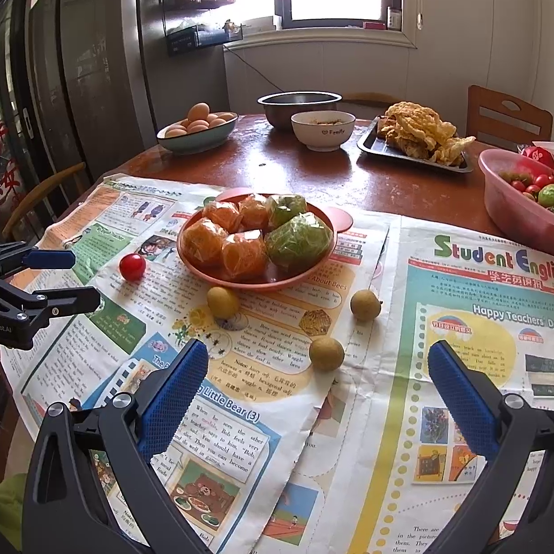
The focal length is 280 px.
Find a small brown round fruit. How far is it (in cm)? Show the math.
Location: (326, 355)
Edge pixels: (309, 353), (344, 353)
Apparent size = 344 - 309 = 35 px
Real size ~ 2.3 cm
Depth = focal length * real size / apparent size = 280 * 2.3 / 35 = 18.4 cm
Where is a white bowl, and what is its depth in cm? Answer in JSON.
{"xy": [321, 137], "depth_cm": 41.7}
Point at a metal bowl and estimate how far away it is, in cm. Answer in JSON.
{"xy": [279, 107], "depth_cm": 48.3}
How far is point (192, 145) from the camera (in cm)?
45.6
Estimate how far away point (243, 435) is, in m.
0.144
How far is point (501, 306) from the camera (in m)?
0.211
